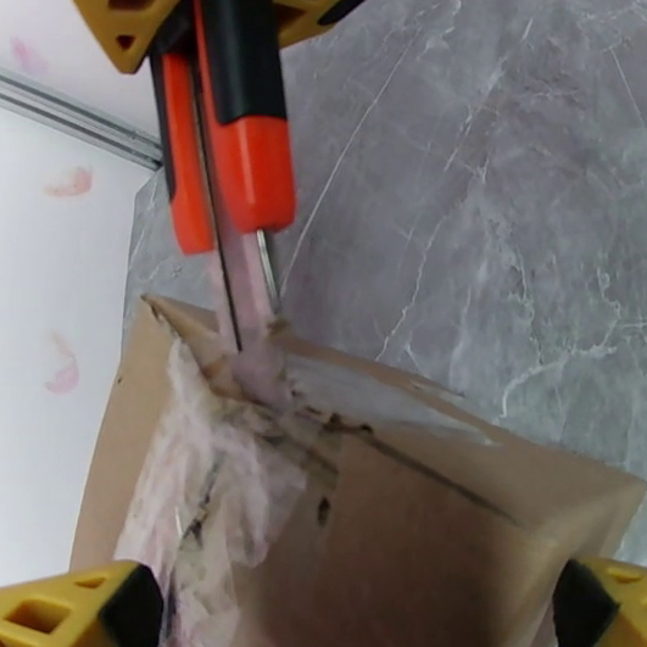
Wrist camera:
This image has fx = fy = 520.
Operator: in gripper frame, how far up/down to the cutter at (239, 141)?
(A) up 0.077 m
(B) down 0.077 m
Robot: (A) up 0.077 m
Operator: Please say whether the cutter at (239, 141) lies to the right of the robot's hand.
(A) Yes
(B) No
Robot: (B) No
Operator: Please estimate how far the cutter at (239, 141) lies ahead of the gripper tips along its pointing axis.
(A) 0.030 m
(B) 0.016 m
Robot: (A) 0.030 m
